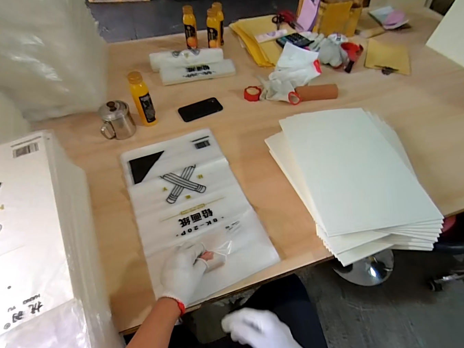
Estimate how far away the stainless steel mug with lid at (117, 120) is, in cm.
76.5
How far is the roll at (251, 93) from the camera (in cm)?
91.7
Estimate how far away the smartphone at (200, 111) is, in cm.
87.6
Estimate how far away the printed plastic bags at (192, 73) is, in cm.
97.5
